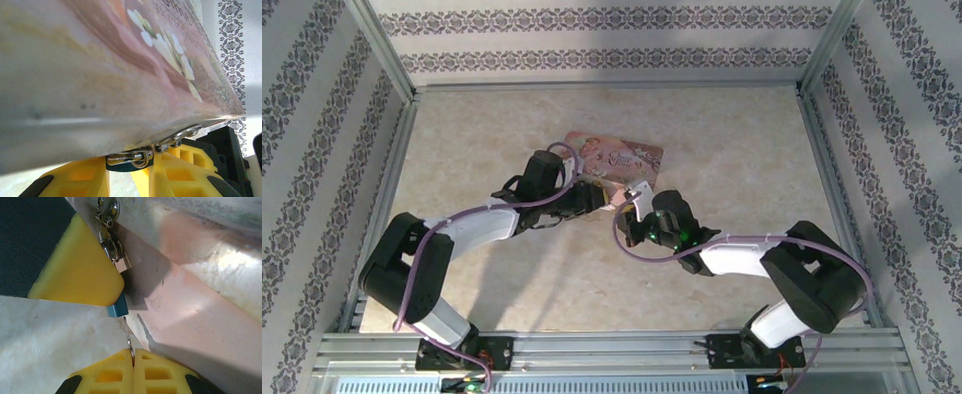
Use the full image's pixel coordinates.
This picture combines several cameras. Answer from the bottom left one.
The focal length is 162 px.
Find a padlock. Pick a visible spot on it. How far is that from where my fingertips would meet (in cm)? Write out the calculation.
Where the fingertips would meet: at (132, 358), depth ≈ 9.3 cm
Padlock: at (118, 308), depth ≈ 8.7 cm
Ahead = object depth - fingertip depth = 8.7 - 9.3 = -0.6 cm
Right of the fingertips ≈ -0.8 cm
Down from the fingertips ≈ -2.9 cm
Straight-line distance = √(ahead² + right² + down²) = √((-0.6)² + (-0.8)² + (-2.9)²) = 3.1 cm
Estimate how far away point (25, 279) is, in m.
0.054
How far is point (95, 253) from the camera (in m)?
0.065
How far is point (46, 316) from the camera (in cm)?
23.7
